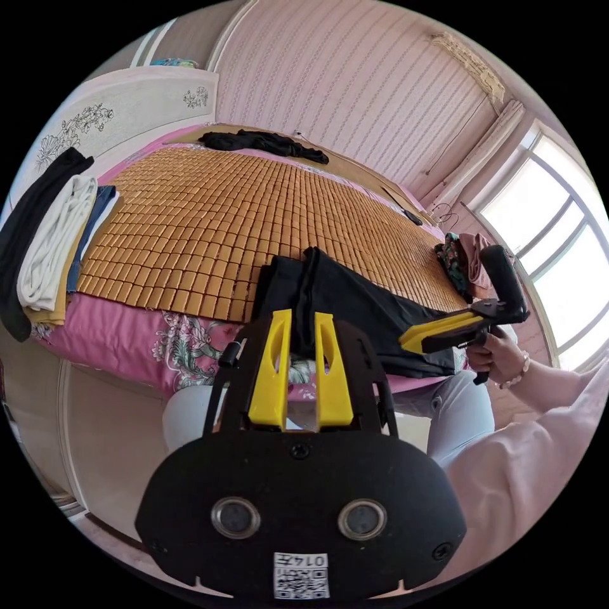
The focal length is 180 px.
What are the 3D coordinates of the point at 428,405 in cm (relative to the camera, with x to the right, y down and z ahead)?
(50.5, 39.4, 58.0)

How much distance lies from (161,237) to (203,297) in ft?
0.767

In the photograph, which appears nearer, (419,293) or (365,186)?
(419,293)

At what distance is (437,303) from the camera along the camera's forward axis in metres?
0.664

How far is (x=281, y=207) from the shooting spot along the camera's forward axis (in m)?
0.566

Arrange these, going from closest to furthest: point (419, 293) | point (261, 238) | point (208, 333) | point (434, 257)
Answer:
point (208, 333) < point (261, 238) < point (419, 293) < point (434, 257)

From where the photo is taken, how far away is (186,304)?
30.3 cm

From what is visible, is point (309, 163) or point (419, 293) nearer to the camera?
point (419, 293)

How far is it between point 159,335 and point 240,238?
304 mm

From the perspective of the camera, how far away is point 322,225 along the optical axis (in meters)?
0.609

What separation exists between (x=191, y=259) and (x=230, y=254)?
94 mm

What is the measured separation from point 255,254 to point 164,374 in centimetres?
33.4

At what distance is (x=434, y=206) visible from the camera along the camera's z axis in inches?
72.80

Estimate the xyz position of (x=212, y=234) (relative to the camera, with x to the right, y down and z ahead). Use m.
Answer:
(-0.244, -0.195, 0.400)

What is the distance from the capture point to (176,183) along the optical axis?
47.4 cm

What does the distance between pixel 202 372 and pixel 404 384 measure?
0.504 m

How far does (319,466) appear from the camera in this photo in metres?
0.042

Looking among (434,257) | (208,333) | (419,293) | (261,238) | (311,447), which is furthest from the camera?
(434,257)

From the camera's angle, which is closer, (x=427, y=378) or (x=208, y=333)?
(x=208, y=333)

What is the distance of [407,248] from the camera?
0.819 metres

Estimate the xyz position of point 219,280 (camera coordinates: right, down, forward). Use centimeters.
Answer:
(-18.7, -6.4, 35.5)

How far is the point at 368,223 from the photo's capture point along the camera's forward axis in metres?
0.777

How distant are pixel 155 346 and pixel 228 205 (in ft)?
1.532
